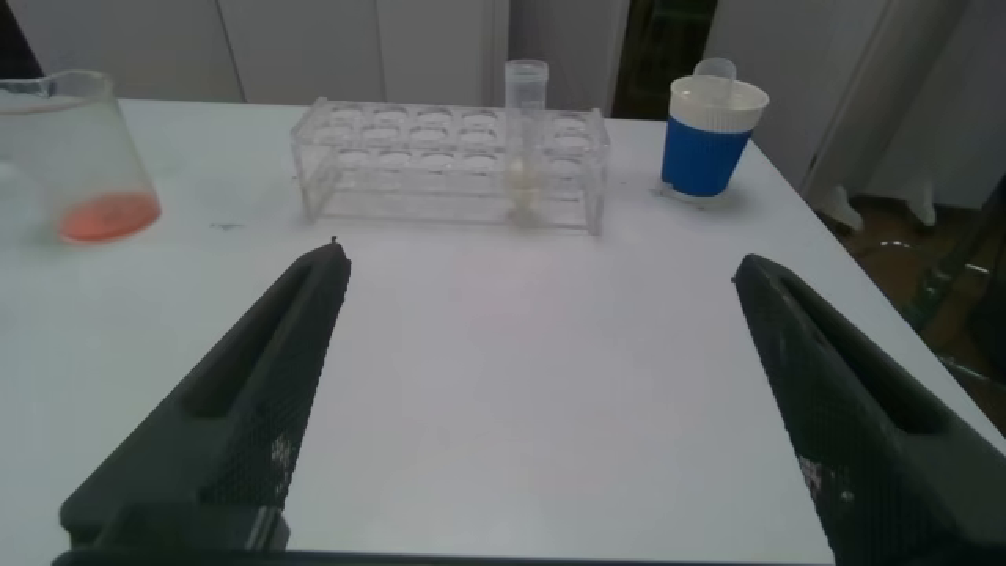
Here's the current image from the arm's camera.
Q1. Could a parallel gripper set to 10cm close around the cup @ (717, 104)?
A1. Yes

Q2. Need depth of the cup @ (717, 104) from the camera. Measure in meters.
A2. 0.41

